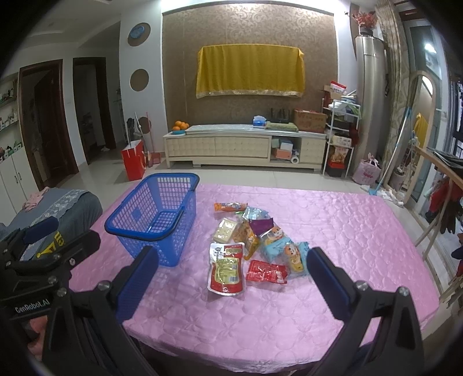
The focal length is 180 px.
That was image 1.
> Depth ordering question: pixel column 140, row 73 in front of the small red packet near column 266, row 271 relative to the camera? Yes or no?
no
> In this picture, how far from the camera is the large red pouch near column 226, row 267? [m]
0.38 metres
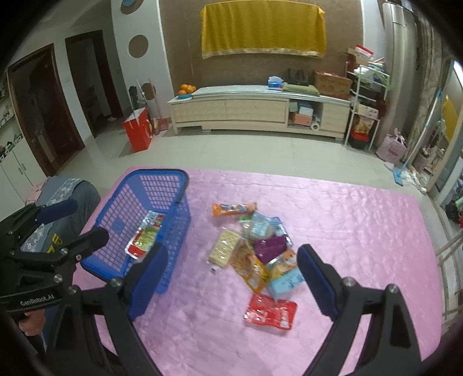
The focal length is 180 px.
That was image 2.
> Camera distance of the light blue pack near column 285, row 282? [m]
0.28 metres
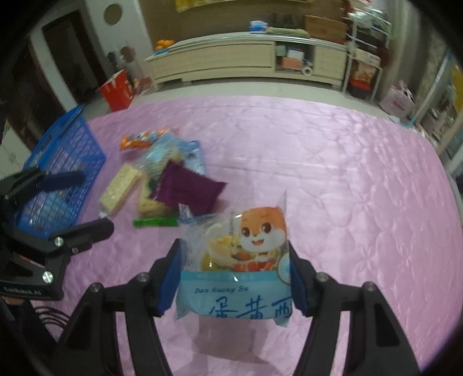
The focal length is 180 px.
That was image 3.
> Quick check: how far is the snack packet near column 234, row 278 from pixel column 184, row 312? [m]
0.04 metres
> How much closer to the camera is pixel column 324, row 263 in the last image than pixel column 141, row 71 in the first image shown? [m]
1.46 metres
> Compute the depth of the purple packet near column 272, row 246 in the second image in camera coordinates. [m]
0.33 metres
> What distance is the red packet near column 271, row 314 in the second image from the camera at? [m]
0.27 metres
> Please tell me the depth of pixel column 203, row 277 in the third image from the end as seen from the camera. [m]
0.36 metres
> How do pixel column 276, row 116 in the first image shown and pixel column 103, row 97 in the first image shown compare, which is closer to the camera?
pixel column 276, row 116 in the first image shown
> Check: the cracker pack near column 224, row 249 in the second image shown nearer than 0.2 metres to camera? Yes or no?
no
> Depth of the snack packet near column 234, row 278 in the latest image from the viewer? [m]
0.09 metres
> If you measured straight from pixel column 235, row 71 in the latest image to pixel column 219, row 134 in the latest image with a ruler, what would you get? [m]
1.32 metres
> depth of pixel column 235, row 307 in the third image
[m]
0.08 metres
